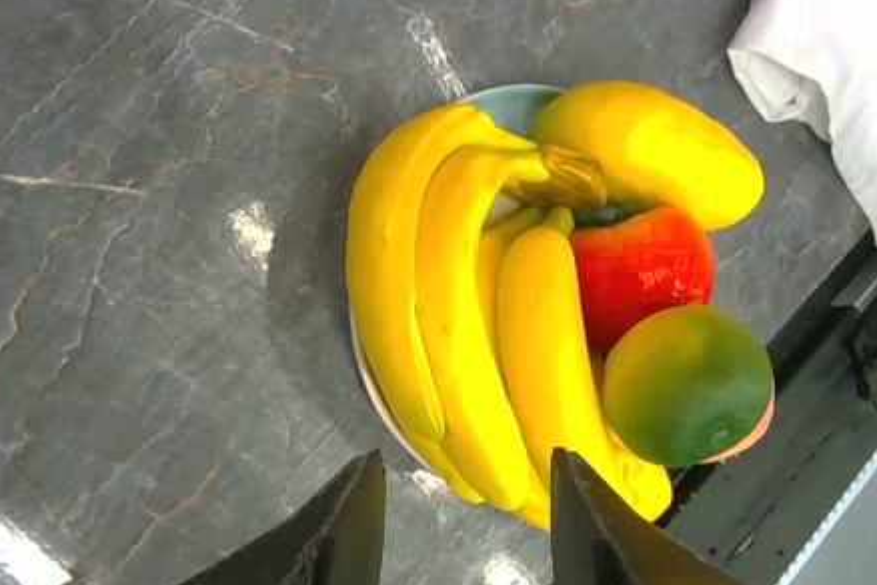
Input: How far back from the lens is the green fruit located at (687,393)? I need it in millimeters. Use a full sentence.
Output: From the viewpoint of this photo, the green fruit located at (687,393) is 322 millimeters away.
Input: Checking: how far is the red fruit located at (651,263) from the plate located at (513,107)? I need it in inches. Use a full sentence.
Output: The direct distance between the red fruit located at (651,263) and the plate located at (513,107) works out to 4.1 inches.
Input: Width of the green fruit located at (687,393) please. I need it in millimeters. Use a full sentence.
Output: Edge to edge, the green fruit located at (687,393) spans 71 millimeters.
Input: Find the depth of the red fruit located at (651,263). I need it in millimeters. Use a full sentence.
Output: The red fruit located at (651,263) sits 354 millimeters from the camera.
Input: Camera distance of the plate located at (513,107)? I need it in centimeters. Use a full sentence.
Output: The estimated depth of the plate located at (513,107) from the camera is 38.2 centimeters.
